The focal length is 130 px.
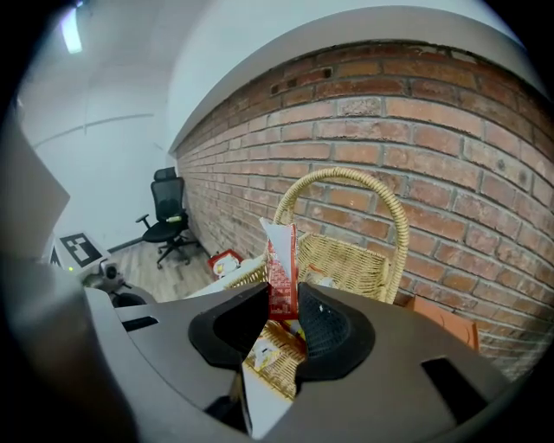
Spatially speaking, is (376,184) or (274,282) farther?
(274,282)

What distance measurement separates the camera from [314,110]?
0.967 feet

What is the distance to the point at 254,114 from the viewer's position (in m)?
0.433

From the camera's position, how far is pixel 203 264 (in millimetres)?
1433

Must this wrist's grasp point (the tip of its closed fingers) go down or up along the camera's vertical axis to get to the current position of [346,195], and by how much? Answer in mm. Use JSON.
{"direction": "up", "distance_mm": 116}

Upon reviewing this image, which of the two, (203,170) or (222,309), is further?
(203,170)

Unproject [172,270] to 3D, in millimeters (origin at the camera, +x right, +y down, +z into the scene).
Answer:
(-1355, 618, 1278)

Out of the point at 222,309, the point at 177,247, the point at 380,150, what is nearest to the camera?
the point at 222,309

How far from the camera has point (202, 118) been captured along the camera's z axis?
685 mm

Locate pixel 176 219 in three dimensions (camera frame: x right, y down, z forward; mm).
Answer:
(-1459, -15, 1507)

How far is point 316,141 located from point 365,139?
13.1 cm

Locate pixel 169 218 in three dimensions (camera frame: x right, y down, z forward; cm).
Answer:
(-158.0, -2.7, 149.1)

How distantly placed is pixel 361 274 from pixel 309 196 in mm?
264

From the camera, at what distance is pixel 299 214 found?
1.423 feet

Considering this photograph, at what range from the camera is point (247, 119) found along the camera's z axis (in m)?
0.468

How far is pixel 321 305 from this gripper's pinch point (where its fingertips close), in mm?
46

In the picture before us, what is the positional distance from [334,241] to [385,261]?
96mm

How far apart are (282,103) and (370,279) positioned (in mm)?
525

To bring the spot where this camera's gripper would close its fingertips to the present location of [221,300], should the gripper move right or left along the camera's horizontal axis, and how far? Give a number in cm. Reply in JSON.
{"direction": "left", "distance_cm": 3.2}

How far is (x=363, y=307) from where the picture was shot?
64mm

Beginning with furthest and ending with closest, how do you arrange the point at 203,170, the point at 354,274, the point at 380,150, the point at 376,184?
1. the point at 203,170
2. the point at 380,150
3. the point at 354,274
4. the point at 376,184

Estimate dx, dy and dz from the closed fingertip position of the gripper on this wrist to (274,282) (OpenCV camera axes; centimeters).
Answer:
(0.0, 0.3, 0.4)

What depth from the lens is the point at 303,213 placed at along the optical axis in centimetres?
42.2

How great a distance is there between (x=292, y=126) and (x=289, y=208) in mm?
339

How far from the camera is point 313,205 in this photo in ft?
1.276

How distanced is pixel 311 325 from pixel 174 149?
2.511 metres

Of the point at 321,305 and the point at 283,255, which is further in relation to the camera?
the point at 283,255
